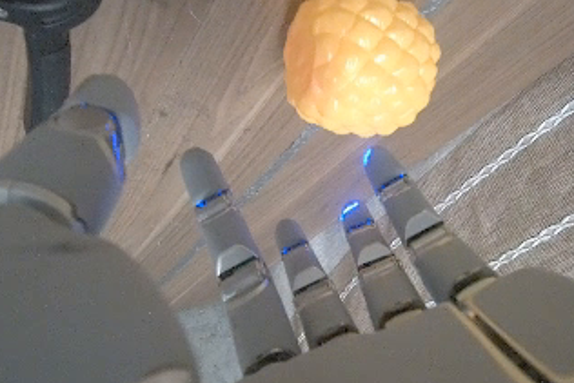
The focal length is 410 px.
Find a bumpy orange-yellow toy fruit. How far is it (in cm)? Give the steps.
Location: (364, 51)
Opposite edges: (285, 45), (434, 78)
Apparent size = √((434 − 285)² + (78 − 45)²) = 153 px
True size ≈ 9.3 cm
Distance from the camera = focal length × true size ÷ apparent size = 410 × 9.3 ÷ 153 = 24.9 cm
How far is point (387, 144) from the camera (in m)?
0.509
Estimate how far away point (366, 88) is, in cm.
23.7
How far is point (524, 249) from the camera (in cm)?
52.1
